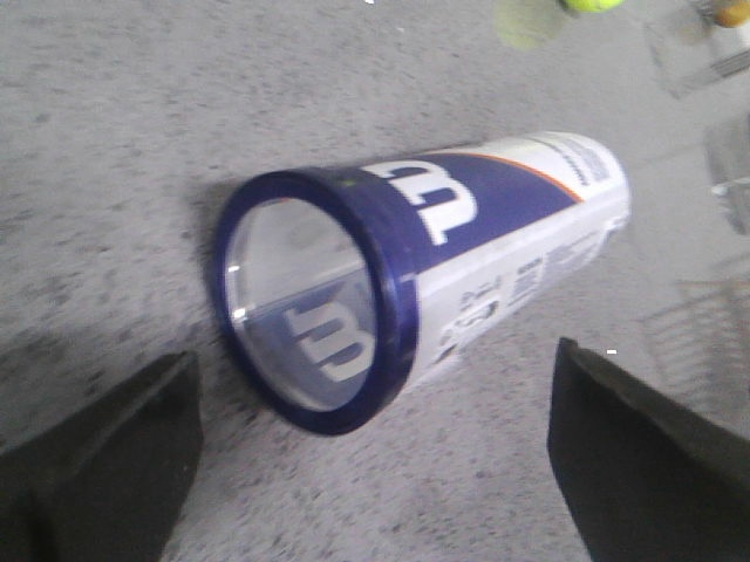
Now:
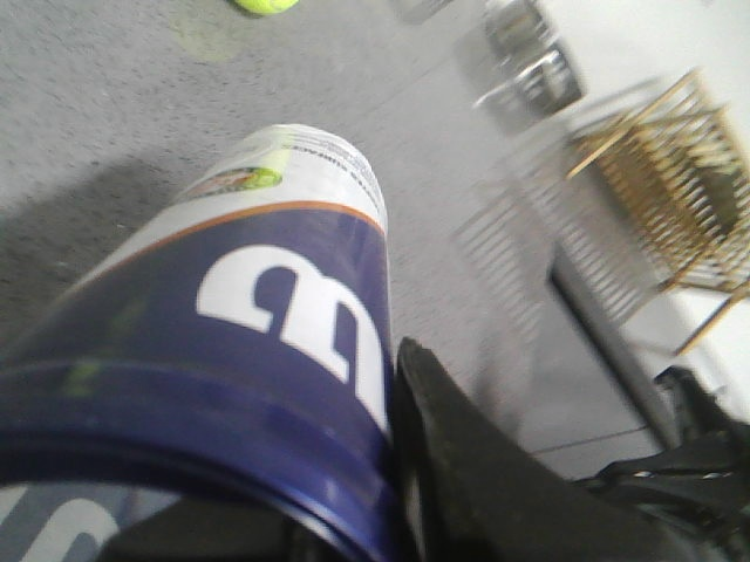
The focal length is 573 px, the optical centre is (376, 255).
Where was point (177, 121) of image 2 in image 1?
[503, 56]
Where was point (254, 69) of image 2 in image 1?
[558, 50]
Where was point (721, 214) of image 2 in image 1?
out of view
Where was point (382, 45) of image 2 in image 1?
[652, 85]
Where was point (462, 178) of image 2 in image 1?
[701, 227]
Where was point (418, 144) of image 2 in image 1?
[669, 177]
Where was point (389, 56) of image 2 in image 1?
[656, 97]
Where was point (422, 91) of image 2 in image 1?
[678, 138]
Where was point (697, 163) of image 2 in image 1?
out of view
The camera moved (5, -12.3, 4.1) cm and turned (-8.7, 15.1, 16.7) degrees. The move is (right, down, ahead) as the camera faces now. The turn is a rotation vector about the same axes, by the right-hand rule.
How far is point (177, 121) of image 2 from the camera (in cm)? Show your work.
Match in image 1: (503, 56)
Lens distortion: small
Corrected for the turn = (503, 56) rotated by (8.7, -15.1, -16.7) degrees = (276, -52)
Disparity in y = -52 − 121 = -173 px
Pixels from centre = -52 − 255 = -307 px
Depth = (focal length × move down − pixels from centre × move ahead) / disparity = (573 × (-12.3) − (-307) × 4.1) / (-173) = (-7047.9 − (-1258.7)) / (-173) = -5789.2 / (-173) = 33.5 cm
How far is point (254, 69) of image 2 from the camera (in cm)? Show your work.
Match in image 1: (558, 50)
Lens distortion: small
Corrected for the turn = (558, 50) rotated by (8.7, -15.1, -16.7) degrees = (329, -69)
Disparity in y = -69 − 69 = -138 px
Pixels from centre = -69 − 255 = -324 px
Depth = (focal length × move down − pixels from centre × move ahead) / disparity = (573 × (-12.3) − (-324) × 4.1) / (-138) = (-7047.9 − (-1328.4)) / (-138) = -5719.5 / (-138) = 41.4 cm
